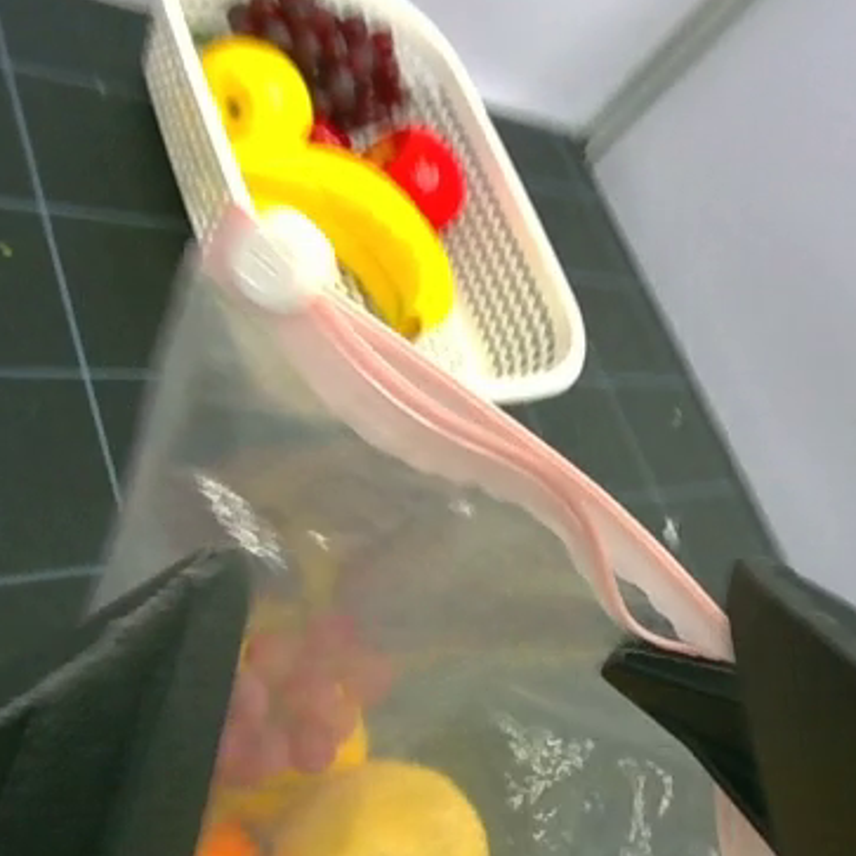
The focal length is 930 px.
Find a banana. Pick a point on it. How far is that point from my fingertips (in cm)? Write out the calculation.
Where the fingertips would meet: at (486, 583), depth ≈ 14.9 cm
Banana: at (380, 239), depth ≈ 59.2 cm
Ahead = object depth - fingertip depth = 59.2 - 14.9 = 44.3 cm
Right of the fingertips ≈ -7.7 cm
Down from the fingertips ≈ -16.5 cm
Distance = √(ahead² + right² + down²) = √(44.3² + (-7.7)² + (-16.5)²) = 47.9 cm
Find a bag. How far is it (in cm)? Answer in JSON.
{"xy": [444, 817], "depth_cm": 25.8}
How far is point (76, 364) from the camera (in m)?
0.476
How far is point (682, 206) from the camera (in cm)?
93.5
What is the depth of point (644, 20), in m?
0.878
